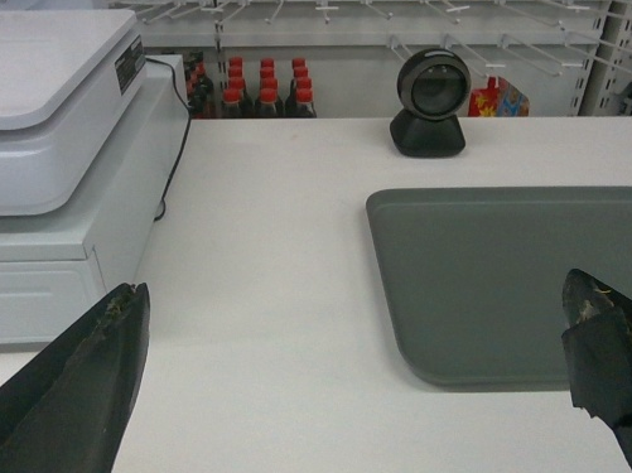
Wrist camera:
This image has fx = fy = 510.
Question: Is the tray at 476,259 to your left, gripper-wise? Reply YES or NO.
Answer: NO.

Question: For this image, determine the depth of the tray at 476,259. Use meters. Just the number.
Answer: 0.49

